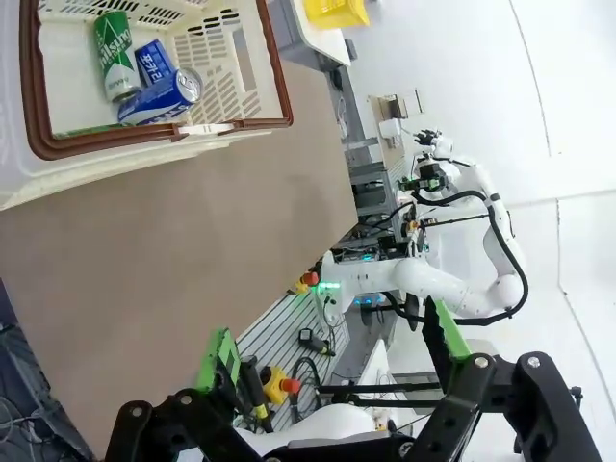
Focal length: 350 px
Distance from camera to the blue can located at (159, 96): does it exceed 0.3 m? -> Yes.
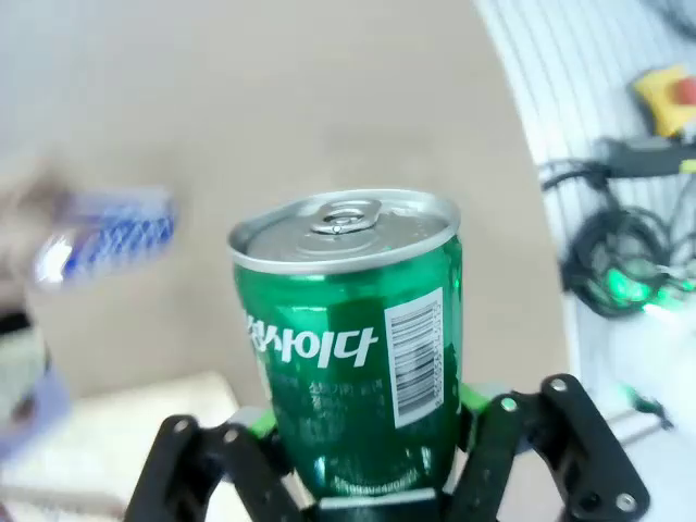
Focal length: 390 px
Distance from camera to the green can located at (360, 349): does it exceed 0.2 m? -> No.
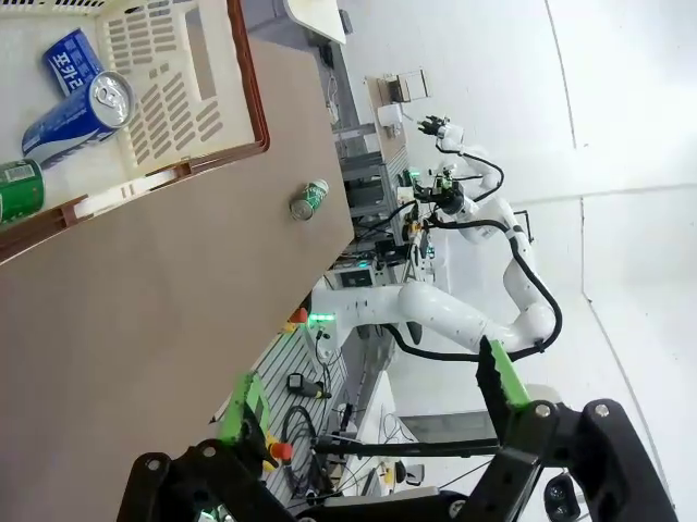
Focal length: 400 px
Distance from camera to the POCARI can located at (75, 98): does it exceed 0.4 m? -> No.
